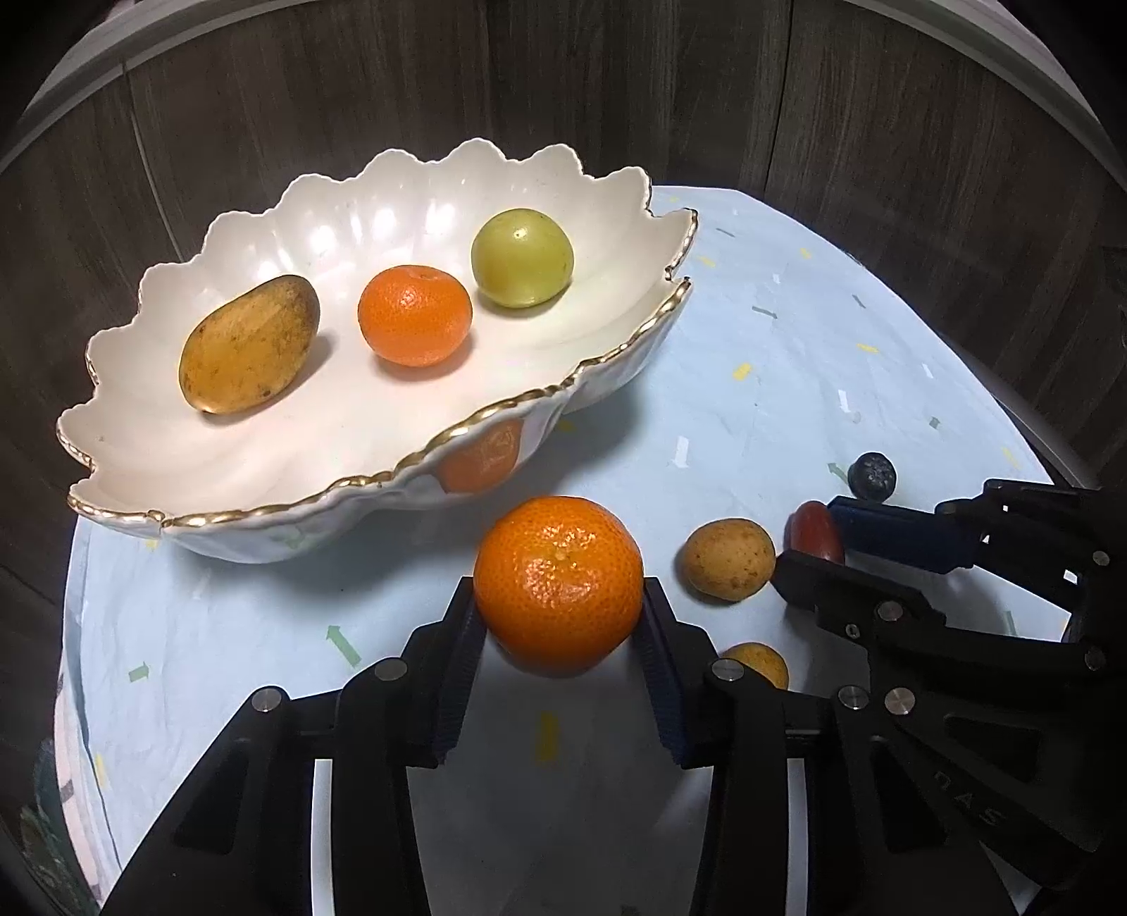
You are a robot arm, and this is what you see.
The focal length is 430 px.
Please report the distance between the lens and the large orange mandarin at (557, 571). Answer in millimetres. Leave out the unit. 96
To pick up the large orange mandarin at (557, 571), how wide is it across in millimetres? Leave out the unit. 42
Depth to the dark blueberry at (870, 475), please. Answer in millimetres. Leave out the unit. 138
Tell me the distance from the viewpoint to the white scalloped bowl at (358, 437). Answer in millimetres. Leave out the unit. 152
